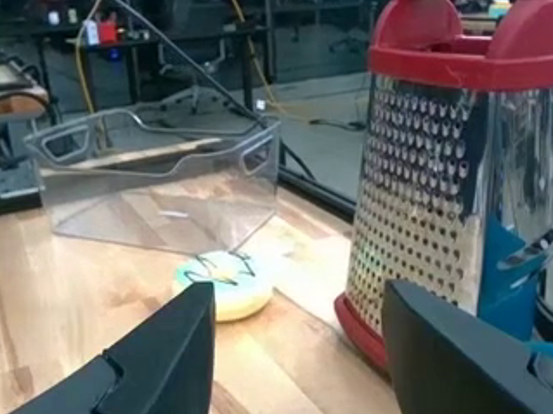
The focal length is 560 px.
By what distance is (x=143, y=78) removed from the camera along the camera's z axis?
449.7 centimetres

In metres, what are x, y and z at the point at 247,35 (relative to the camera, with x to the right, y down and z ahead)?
(-0.230, -1.317, 4.369)

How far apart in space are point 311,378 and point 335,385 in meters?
0.017

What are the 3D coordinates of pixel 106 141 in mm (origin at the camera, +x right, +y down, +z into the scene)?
(-206, -79, 680)

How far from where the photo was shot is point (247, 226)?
581 millimetres

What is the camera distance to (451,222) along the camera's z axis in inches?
11.70

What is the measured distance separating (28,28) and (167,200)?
4.207m

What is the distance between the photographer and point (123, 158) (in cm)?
62.8

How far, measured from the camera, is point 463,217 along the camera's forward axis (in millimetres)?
291

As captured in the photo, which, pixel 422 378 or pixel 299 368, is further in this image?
pixel 299 368

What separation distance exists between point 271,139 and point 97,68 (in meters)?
4.154

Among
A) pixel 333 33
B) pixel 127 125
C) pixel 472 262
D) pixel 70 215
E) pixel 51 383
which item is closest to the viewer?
pixel 472 262

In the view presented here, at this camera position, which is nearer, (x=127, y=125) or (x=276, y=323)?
(x=276, y=323)

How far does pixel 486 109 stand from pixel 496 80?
0.014 metres

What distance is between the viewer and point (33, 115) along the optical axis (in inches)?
63.44

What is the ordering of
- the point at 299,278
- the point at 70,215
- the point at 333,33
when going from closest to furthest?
1. the point at 299,278
2. the point at 70,215
3. the point at 333,33

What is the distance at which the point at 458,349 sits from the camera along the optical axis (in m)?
0.076

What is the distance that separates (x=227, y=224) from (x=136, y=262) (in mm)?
97

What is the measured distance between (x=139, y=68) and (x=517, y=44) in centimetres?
449.8

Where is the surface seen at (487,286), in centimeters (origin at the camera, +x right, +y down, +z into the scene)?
(10.9, 4.1, 29.5)

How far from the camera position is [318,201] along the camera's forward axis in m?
0.671

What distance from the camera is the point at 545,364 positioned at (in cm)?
7.2

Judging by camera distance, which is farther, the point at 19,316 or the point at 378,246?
the point at 19,316
